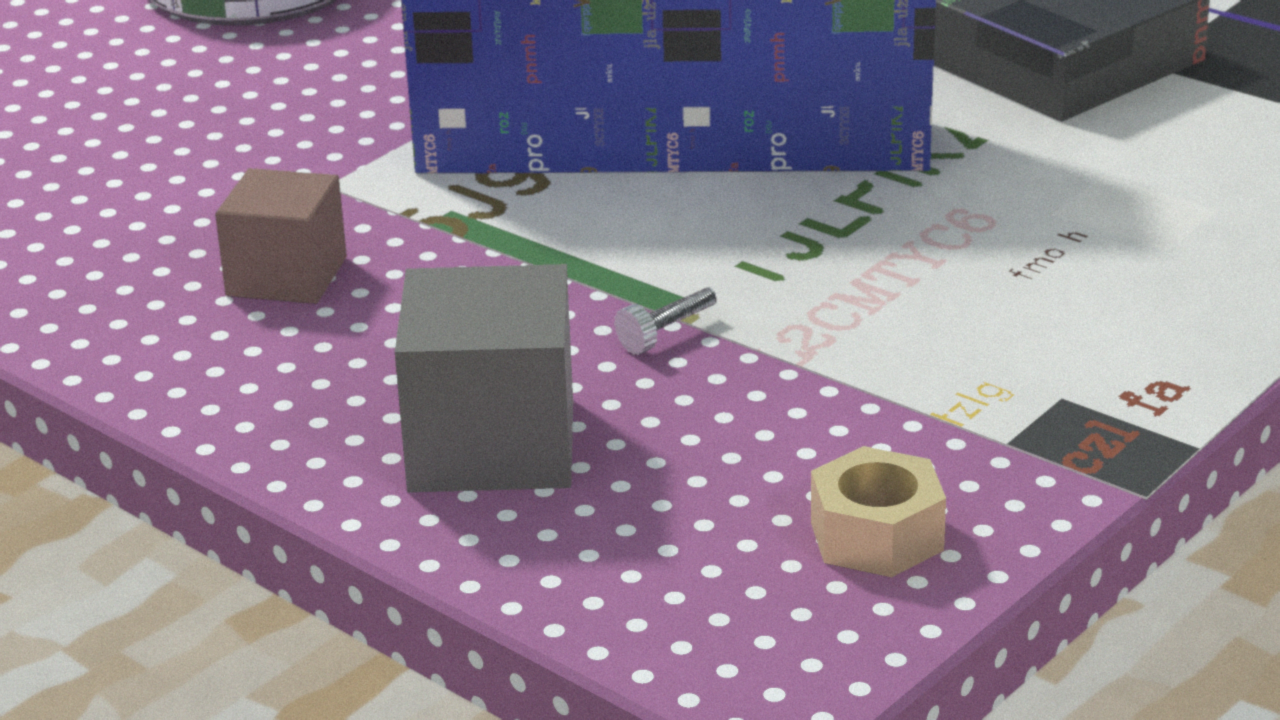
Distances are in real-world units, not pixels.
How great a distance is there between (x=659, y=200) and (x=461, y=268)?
0.140m

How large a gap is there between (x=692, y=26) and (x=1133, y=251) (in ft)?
0.518

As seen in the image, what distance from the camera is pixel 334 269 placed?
0.829m

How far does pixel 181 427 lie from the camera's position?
758 mm

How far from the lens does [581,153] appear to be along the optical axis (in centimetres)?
88.0

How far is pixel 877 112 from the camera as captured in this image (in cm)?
86.7

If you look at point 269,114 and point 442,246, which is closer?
point 442,246

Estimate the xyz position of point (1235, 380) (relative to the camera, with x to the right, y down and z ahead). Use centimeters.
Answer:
(17.1, 0.6, 76.3)

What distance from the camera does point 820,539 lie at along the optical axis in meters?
0.695

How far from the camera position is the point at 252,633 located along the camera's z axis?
2.059 metres

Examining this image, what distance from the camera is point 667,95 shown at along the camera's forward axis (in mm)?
867

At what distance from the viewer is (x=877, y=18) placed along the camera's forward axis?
85.0 centimetres

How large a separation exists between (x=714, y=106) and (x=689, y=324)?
101 mm

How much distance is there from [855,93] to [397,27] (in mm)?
208

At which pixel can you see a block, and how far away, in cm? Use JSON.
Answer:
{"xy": [281, 235], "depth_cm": 80.5}

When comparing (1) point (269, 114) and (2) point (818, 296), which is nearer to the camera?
(2) point (818, 296)

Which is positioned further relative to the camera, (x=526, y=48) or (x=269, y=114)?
(x=269, y=114)

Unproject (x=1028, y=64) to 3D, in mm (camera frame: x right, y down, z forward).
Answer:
(133, -101, 908)
